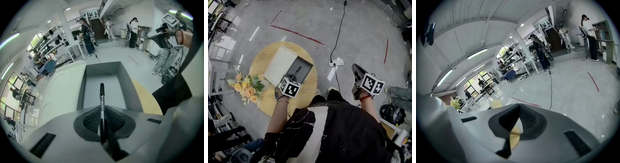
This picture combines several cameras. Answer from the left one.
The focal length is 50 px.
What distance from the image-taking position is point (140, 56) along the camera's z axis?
1.554 meters

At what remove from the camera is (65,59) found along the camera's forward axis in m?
1.574

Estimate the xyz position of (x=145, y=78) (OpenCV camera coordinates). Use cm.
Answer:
(109.6, -9.4, 99.0)

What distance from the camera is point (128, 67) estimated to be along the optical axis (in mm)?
1267

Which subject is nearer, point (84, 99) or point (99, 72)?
point (84, 99)

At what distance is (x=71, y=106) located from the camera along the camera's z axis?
6.7 cm

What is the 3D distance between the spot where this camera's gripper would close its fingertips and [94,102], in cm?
4.1

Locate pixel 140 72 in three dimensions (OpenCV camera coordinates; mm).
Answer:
(1077, -271, 1114)

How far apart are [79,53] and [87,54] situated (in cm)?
55.5

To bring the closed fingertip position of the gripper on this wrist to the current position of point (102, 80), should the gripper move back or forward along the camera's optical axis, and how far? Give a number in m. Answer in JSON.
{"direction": "forward", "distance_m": 0.065}

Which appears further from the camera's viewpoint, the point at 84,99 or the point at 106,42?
the point at 106,42

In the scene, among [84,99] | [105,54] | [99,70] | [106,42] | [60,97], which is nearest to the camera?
[60,97]

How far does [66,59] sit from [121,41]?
115.40 inches

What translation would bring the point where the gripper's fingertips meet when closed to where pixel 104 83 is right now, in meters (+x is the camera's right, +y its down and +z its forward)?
(-0.001, -0.049, 0.060)

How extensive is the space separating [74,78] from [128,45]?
3.429 meters

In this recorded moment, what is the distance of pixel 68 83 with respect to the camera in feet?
0.319

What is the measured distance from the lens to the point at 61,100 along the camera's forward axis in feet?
0.241

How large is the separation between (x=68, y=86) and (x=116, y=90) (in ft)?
0.444

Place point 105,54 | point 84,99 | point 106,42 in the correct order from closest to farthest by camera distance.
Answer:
1. point 84,99
2. point 105,54
3. point 106,42

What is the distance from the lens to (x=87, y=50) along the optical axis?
7.186 feet

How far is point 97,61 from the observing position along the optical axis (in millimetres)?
1614

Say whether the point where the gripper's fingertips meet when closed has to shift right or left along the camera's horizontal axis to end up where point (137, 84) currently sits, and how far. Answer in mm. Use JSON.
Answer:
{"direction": "right", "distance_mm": 113}

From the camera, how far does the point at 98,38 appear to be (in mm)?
3439

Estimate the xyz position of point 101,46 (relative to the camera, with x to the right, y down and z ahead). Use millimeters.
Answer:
(-63, -2006, 2348)

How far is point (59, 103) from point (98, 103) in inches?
3.92

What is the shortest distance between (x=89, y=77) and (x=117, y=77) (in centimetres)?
10.9

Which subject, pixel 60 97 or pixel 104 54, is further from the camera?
pixel 104 54
